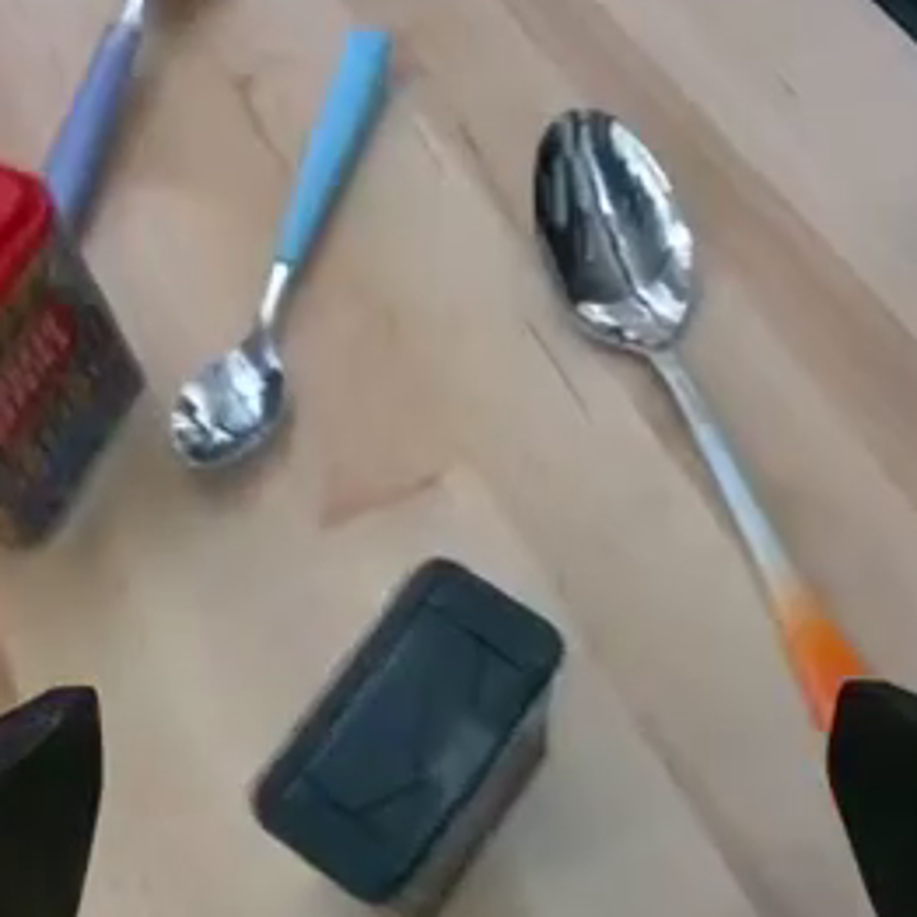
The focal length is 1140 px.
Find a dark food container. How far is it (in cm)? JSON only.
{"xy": [397, 778], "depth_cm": 18.9}
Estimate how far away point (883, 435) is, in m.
0.296
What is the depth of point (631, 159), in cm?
30.1
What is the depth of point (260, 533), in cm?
30.2
